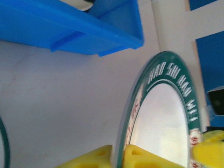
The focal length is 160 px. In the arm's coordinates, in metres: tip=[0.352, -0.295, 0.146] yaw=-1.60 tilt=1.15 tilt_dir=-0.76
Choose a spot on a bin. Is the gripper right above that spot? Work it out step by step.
Bin: pixel (66, 23)
Spot straight below the gripper: (17, 149)
Error right in the image ≈ -0.020 m (measured parallel to the ground, though from here the point appears right of the landing spot)
Error up in the image ≈ 0.097 m
Image right, in the arm's axes = (cos(yaw), sin(yaw)) = (cos(-1.60), sin(-1.60)) = (-0.029, -1.000)
Image up, in the arm's axes = (-sin(yaw), cos(yaw)) = (1.000, -0.029)
Move = error right × image right + error up × image up = -0.020 × (-0.029, -1.000) + 0.097 × (1.000, -0.029) = (0.098, 0.017) m
Goal = tip + move = (0.352, -0.295) + (0.098, 0.017) = (0.450, -0.278) m
Distance to move = √(0.098² + 0.017²) = 0.099 m
Lined up (within 0.02 m)? 0.099 ≥ 0.02, so no
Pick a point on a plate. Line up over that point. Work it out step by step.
Plate: pixel (166, 115)
Spot straight below the gripper: (17, 149)
Error right in the image ≈ 0.090 m
Error up in the image ≈ 0.035 m
Image right, in the arm's axes = (cos(yaw), sin(yaw)) = (cos(-1.60), sin(-1.60)) = (-0.029, -1.000)
Image up, in the arm's axes = (-sin(yaw), cos(yaw)) = (1.000, -0.029)
Move = error right × image right + error up × image up = 0.090 × (-0.029, -1.000) + 0.035 × (1.000, -0.029) = (0.032, -0.091) m
Goal = tip + move = (0.352, -0.295) + (0.032, -0.091) = (0.384, -0.386) m
Distance to move = √(0.032² + (-0.091)²) = 0.096 m
Lined up to begin with (within 0.02 m)? 0.096 ≥ 0.02, so no
